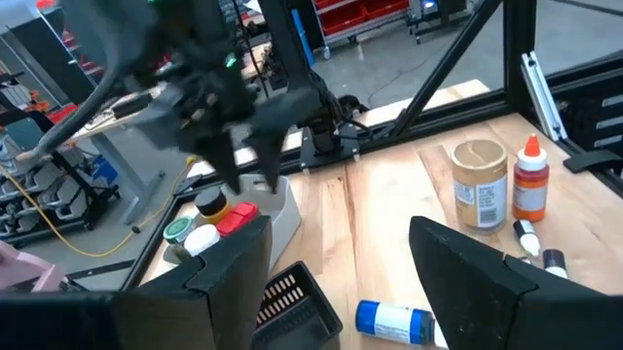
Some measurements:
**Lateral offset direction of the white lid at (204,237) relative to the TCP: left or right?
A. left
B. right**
A.

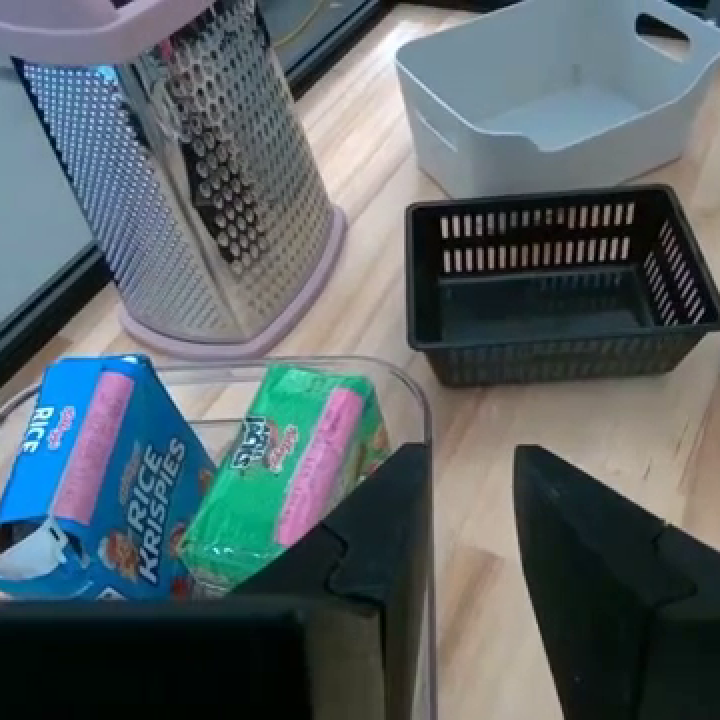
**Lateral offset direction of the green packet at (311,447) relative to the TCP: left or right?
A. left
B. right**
A.

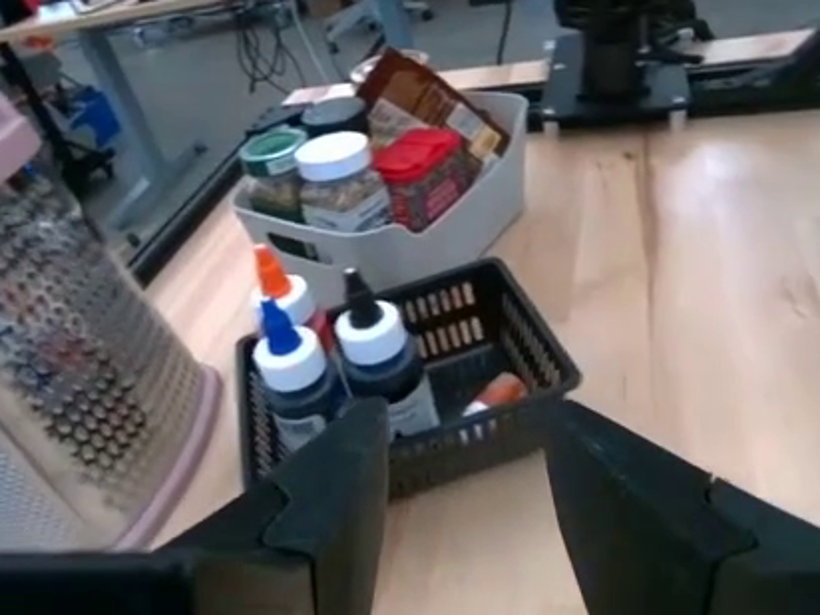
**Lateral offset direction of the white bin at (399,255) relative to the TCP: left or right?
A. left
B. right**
A.

